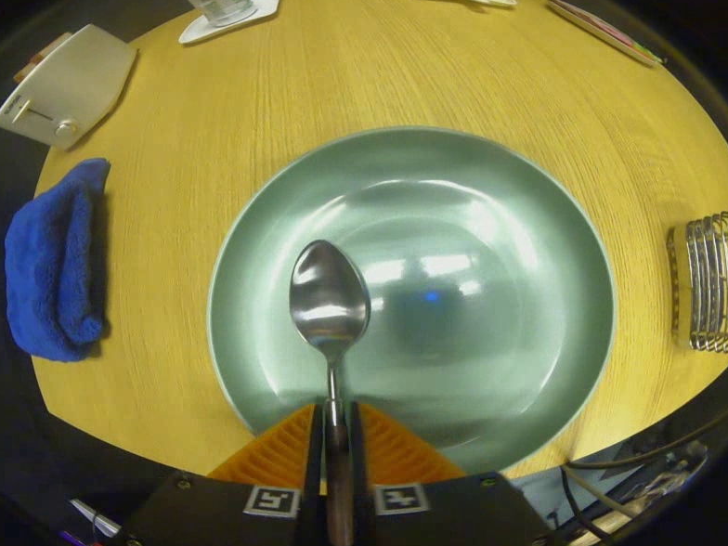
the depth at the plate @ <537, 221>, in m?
roughly 0.130 metres
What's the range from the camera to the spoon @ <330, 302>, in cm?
roughly 13.7 centimetres
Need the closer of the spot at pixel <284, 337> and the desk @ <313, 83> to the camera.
the spot at pixel <284, 337>
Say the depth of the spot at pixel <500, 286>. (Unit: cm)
roughly 13.5 centimetres
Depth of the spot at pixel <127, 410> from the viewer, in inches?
roughly 6.3 inches
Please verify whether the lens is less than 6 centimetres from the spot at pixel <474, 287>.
no
